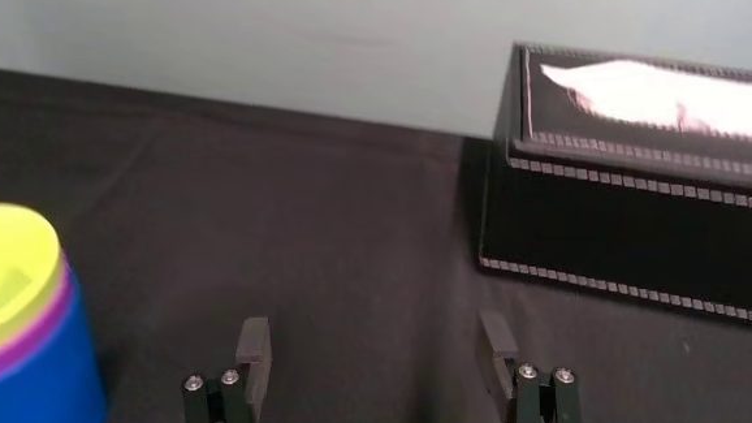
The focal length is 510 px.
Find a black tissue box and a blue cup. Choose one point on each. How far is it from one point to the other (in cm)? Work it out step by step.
Black tissue box: pixel (619, 175), depth ≈ 24.4 cm
Blue cup: pixel (37, 418), depth ≈ 18.6 cm
Offset across the image ≈ 26.1 cm
Depth offset = 24.4 - 18.6 = 5.8 cm
Total distance = √(offset across the image² + depth offset²) = √(26.1² + 5.8²) = 26.7 cm
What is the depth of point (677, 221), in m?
0.251
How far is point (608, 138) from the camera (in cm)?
25.6
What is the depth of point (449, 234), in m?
0.335
